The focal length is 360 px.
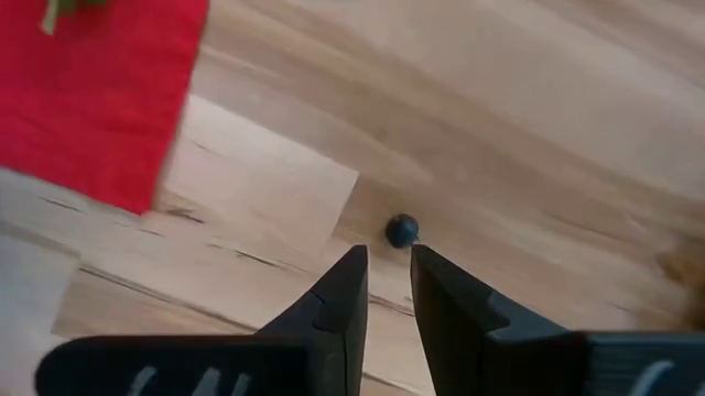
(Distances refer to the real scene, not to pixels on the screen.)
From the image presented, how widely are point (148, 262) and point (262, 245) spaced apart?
0.180 feet

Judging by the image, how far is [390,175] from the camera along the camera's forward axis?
16.4 centimetres

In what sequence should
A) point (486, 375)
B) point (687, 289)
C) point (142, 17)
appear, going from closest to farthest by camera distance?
point (486, 375)
point (142, 17)
point (687, 289)

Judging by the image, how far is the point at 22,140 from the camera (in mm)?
155

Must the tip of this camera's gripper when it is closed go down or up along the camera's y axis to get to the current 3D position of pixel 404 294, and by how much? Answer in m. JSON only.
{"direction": "down", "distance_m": 0.028}

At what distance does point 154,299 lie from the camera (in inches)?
6.66

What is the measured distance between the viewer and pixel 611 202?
0.552ft

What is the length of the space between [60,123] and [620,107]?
0.826 feet

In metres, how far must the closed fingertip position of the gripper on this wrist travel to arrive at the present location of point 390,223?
0.057

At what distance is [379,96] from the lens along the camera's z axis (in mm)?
159

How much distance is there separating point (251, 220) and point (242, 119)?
46mm

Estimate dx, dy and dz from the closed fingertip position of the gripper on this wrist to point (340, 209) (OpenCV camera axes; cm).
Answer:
(-1.9, -1.3, 5.7)

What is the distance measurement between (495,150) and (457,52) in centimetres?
4.7

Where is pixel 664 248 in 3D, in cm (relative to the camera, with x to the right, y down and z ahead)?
(14.9, 2.4, 17.2)

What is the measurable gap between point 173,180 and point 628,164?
211mm

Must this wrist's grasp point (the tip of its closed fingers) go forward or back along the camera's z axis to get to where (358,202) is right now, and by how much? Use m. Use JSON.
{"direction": "forward", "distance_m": 0.056}

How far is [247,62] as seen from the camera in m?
0.156

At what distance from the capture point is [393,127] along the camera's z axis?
16.1 centimetres

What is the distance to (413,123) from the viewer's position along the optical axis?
16.1 cm

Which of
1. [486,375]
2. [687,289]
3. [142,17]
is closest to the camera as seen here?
[486,375]

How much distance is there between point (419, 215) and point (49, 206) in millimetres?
171

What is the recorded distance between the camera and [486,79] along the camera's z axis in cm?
15.9

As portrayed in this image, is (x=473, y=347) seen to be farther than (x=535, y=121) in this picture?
No

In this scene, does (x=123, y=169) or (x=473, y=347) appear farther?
(x=123, y=169)

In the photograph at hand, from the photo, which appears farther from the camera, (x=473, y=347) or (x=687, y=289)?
(x=687, y=289)

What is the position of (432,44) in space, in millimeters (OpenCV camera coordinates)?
(32, -68, 157)

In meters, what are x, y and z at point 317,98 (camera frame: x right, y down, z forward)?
(-0.018, -0.045, 0.159)
